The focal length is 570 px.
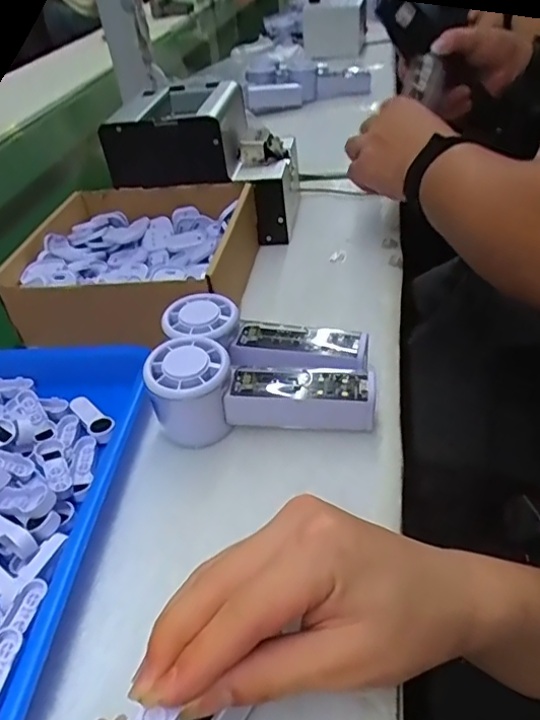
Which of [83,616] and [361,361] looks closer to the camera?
[83,616]

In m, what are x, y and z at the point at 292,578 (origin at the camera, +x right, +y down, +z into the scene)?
(0.009, 0.086, 0.223)

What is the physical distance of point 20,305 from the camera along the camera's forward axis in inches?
19.33

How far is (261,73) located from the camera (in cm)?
114.5

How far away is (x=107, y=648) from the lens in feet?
0.982

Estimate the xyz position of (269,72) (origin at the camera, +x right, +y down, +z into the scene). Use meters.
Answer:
(-0.001, -0.574, 1.136)

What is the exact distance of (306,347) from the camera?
0.419m

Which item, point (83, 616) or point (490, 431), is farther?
point (490, 431)

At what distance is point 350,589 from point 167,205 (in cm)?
48.2

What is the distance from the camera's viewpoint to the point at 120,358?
461mm

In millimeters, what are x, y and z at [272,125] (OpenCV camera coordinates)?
(5, -474, 1147)

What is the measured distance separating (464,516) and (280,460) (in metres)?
0.312

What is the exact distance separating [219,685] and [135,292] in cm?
32.0

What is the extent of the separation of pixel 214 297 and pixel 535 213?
0.232 meters

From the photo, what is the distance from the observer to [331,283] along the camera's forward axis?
57.6 centimetres

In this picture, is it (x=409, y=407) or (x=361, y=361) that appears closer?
(x=361, y=361)

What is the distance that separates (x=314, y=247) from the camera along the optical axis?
608 mm

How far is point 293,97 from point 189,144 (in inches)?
22.77

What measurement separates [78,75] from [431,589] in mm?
1311

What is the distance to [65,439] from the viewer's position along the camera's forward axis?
0.412 m

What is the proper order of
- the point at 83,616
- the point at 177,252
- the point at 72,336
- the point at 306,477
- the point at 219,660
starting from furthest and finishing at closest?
the point at 177,252 → the point at 72,336 → the point at 306,477 → the point at 83,616 → the point at 219,660

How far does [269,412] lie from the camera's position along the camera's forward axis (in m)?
0.385

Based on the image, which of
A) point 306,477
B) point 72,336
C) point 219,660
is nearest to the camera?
point 219,660
